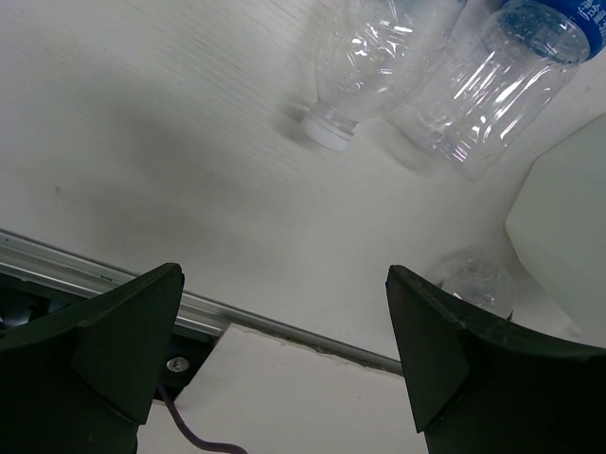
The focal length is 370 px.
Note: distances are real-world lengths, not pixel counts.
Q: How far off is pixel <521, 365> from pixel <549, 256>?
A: 284 millimetres
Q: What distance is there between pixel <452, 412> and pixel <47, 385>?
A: 88 millimetres
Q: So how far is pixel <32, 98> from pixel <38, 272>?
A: 134 millimetres
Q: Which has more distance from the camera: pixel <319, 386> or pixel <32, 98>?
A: pixel <319, 386>
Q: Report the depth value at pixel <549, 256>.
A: 292 millimetres
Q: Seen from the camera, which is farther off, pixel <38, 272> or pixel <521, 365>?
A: pixel <38, 272>
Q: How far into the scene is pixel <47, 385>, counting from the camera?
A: 71 millimetres
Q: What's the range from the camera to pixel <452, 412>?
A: 88 millimetres
